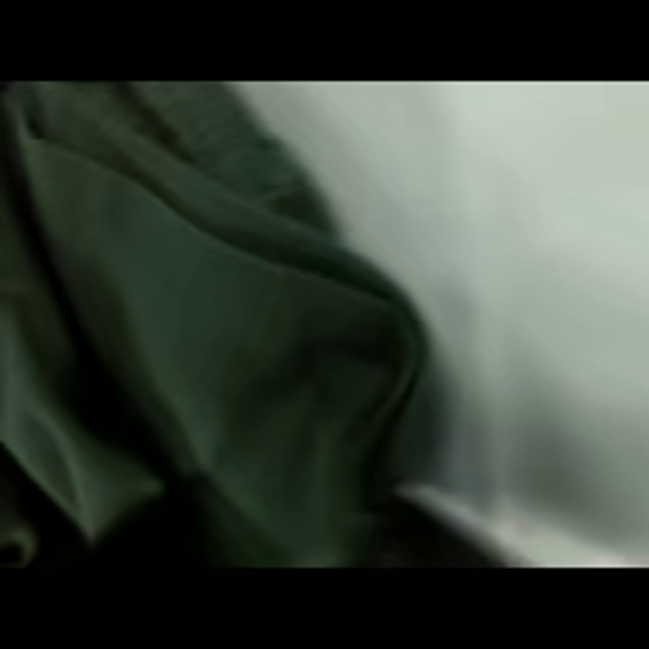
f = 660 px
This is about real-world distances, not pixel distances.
**Question:** How long would a straight line from the point at column 456, row 120 to the point at column 114, row 152 be? Roughly is fine. Reply in plain English.
**Answer:** Around 7 cm, point to point.

**Question:** Tell me how much more distant the point at column 114, row 152 is than the point at column 456, row 120. Roughly is fine. Reply in plain English.
**Answer:** About 4 cm further away.

**Question:** Could you estimate how far the point at column 563, row 378 is from the camera? Roughly is fine. Reply in plain English.
**Answer:** The depth is 10 cm.

**Question:** how far away is the point at column 522, row 502 from the camera in this shot
Roughly is fine. Reply in plain English.
**Answer:** Estimated at 12 cm.

**Question:** How far away from the viewer does the point at column 320, row 314 sit? Roughly is fine. Reply in plain English.
**Answer:** Around 12 cm.

**Question:** How far from the point at column 522, row 502 is the point at column 456, row 114? Roughly is fine. Reply in plain English.
**Answer:** Roughly 7 cm in a straight line.

**Question:** How far is the point at column 76, row 105 from me, looking through this camera? Roughly is fine. Reply in plain English.
**Answer:** About 13 cm.

